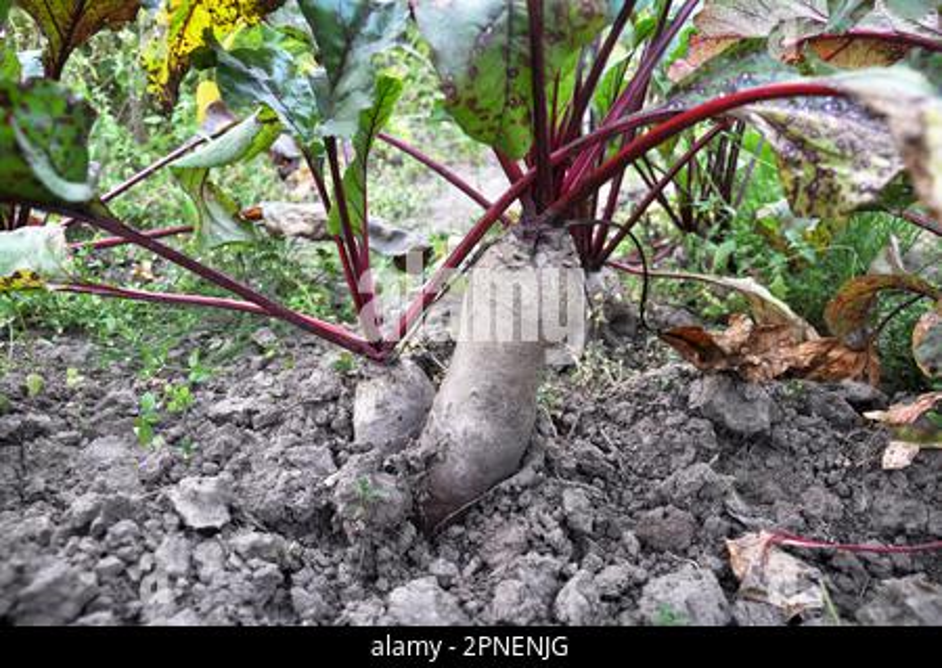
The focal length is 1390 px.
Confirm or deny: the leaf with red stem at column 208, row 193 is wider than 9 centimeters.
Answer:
no
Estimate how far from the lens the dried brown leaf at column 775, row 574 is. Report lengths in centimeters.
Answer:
Its depth is about 75.7 centimeters.
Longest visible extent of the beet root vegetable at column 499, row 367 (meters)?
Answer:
Looks like 0.188 meters.
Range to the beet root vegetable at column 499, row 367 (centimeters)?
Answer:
Somewhere near 81.4 centimeters.
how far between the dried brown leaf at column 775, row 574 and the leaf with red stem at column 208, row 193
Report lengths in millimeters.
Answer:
That's roughly 436 millimeters.
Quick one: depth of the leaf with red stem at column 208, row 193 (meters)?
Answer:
Its depth is about 0.915 meters.
